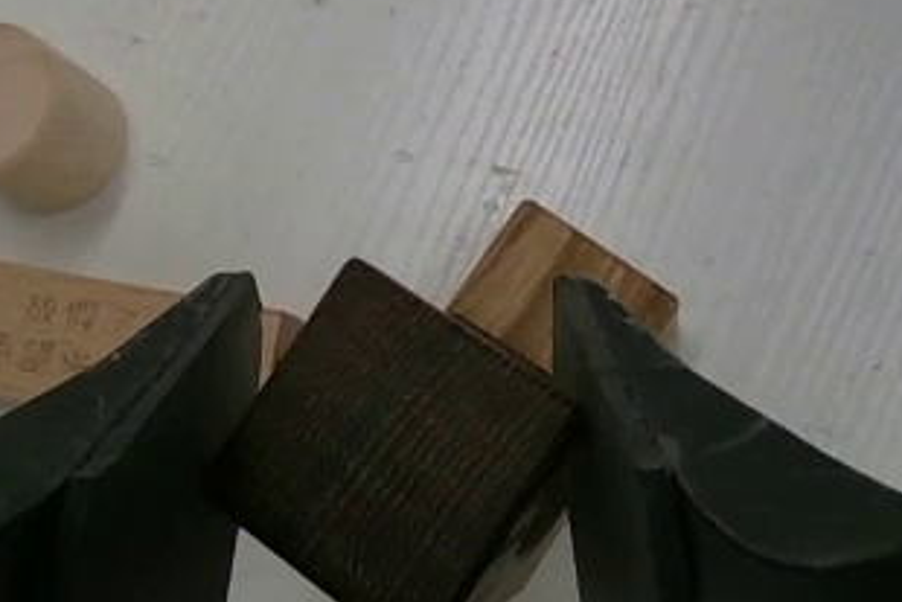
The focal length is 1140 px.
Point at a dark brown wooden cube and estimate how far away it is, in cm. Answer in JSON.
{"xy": [394, 458], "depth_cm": 11.5}
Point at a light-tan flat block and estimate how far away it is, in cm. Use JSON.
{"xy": [7, 321], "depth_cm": 20.6}
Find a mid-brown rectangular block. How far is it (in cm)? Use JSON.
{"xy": [522, 277], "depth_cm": 17.7}
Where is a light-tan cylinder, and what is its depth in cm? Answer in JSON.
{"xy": [16, 114], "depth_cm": 19.8}
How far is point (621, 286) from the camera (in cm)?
17.3
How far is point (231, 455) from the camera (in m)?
0.118
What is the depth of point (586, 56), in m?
0.214
